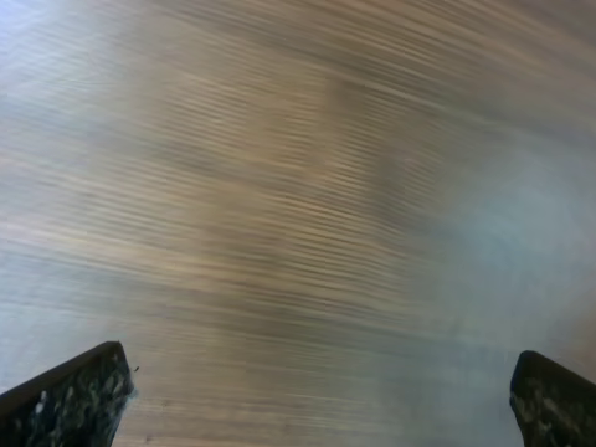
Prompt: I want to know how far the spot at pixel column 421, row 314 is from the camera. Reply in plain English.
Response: The depth of the spot at pixel column 421, row 314 is 20.0 centimetres.

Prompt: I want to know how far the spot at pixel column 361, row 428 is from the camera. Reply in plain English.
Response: The depth of the spot at pixel column 361, row 428 is 21.9 centimetres.

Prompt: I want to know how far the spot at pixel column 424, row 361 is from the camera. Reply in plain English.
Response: The depth of the spot at pixel column 424, row 361 is 21.0 centimetres.

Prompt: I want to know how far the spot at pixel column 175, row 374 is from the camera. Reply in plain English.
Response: The depth of the spot at pixel column 175, row 374 is 19.0 centimetres.

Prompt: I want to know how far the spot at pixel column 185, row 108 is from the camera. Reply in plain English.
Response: The depth of the spot at pixel column 185, row 108 is 15.4 centimetres.

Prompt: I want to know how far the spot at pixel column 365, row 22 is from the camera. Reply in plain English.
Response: The depth of the spot at pixel column 365, row 22 is 15.2 centimetres.

